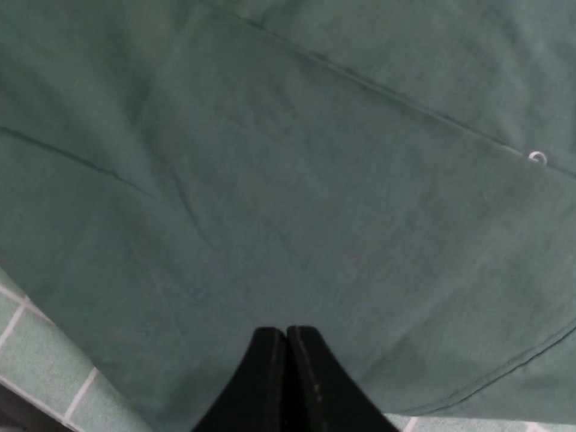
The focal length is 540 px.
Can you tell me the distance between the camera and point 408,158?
0.27 metres

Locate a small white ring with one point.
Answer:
(536,158)

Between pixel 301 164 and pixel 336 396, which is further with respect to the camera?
pixel 301 164

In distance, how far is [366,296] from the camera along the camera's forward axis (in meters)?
0.27

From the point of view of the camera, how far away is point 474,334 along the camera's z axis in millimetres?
265

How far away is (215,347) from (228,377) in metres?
0.02

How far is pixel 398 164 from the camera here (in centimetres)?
26.9

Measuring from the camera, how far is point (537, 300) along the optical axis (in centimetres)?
26.5

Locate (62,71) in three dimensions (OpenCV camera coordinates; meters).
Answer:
(-0.115, -0.073, 0.274)

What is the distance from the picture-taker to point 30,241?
27.1 cm

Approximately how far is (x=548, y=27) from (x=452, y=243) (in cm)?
11.3

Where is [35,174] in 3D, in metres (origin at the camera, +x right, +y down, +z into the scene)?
(-0.128, -0.021, 0.272)

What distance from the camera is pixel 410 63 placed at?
26.9 cm

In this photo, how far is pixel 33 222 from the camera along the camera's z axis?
27.2 centimetres

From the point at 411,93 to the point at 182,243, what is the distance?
0.440ft

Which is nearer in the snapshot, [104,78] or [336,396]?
[336,396]

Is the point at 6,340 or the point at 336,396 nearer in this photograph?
the point at 336,396

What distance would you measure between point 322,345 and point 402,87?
194mm
